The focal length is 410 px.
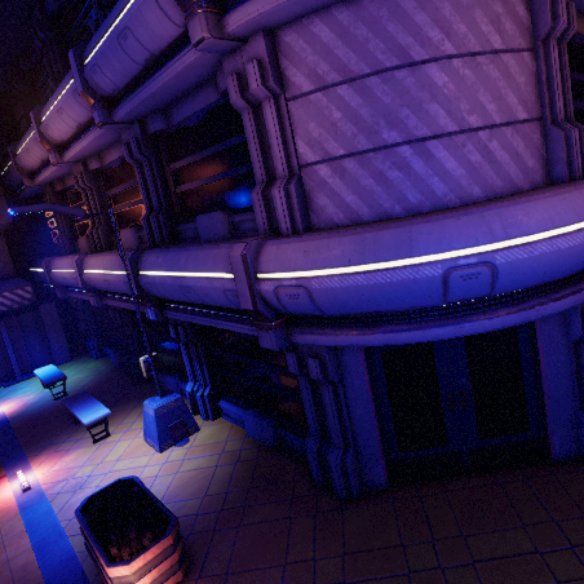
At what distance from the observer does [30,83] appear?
1663cm

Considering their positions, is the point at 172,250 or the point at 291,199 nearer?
the point at 291,199

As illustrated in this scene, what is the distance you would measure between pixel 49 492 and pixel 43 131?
32.5 feet

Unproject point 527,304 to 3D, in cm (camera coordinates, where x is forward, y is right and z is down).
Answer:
(540, 320, 15)

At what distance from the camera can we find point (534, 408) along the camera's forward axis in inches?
274

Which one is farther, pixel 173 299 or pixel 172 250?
pixel 173 299

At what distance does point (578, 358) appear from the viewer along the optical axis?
663 cm

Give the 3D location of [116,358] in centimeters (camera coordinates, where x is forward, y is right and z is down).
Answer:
(1724, -682, 250)

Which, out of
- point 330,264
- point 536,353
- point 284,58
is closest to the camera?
point 330,264

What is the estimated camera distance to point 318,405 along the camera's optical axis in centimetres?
771

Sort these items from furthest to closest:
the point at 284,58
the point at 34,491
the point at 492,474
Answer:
the point at 34,491, the point at 492,474, the point at 284,58

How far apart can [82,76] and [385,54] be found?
712 centimetres

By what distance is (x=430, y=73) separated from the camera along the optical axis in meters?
5.19

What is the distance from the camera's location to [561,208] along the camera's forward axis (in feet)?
16.0

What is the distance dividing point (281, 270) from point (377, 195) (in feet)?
5.78

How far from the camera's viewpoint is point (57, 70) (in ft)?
42.5

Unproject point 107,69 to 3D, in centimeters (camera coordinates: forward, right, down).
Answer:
(820, -367, -450)

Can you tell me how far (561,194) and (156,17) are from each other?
654 cm

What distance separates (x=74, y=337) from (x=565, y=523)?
22.9 metres

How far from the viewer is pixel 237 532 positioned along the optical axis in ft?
24.4

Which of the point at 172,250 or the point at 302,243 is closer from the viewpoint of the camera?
the point at 302,243

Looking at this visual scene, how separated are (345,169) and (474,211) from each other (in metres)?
1.93

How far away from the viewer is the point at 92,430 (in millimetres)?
12420
